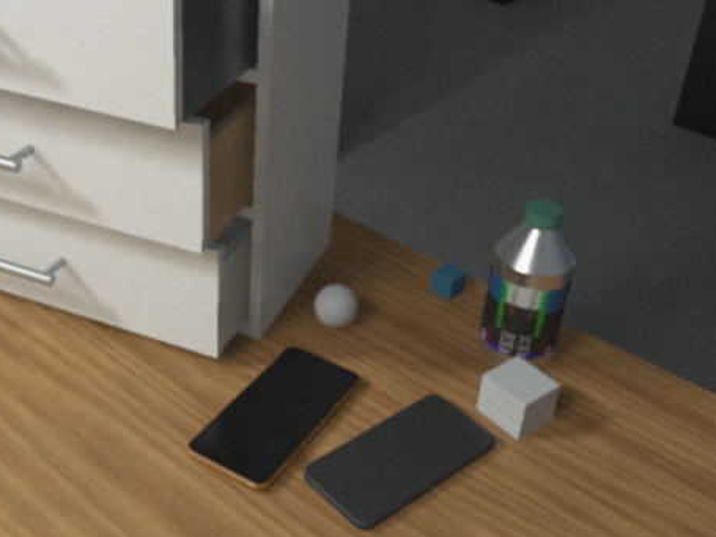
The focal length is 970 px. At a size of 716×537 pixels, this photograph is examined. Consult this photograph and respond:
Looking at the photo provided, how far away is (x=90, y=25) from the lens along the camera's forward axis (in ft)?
2.051

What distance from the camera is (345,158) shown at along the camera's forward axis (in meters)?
2.623

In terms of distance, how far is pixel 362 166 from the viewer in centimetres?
259.3

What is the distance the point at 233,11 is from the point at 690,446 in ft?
1.655

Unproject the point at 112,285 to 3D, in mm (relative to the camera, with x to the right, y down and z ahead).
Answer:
(-214, 15, 838)

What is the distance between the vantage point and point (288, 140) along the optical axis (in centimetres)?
82.2

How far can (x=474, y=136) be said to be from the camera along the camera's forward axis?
2.801 meters

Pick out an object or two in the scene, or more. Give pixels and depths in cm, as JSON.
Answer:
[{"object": "block", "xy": [518, 397], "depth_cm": 79.6}, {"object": "bottle", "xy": [527, 288], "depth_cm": 83.3}, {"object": "phone", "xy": [398, 460], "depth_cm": 76.5}]

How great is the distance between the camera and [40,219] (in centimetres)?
82.8

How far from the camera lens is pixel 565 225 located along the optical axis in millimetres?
2419

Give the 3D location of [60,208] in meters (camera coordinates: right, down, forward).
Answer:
(-0.241, -0.048, 0.773)

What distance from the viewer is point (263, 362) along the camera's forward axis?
2.818 feet

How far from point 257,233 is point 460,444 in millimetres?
239
